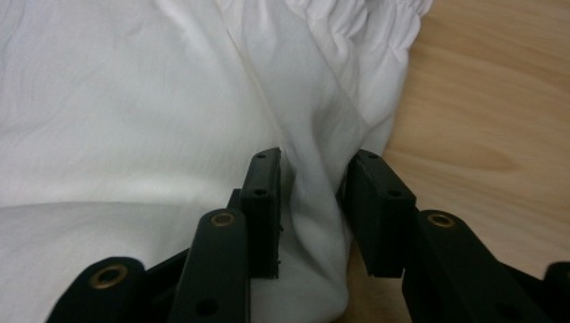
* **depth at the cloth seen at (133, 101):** 12.3 centimeters
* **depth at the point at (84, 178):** 10.7 centimeters
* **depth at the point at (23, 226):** 10.2 centimeters
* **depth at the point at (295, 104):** 10.3 centimeters
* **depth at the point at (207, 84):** 12.5 centimeters
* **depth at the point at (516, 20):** 14.8 centimeters
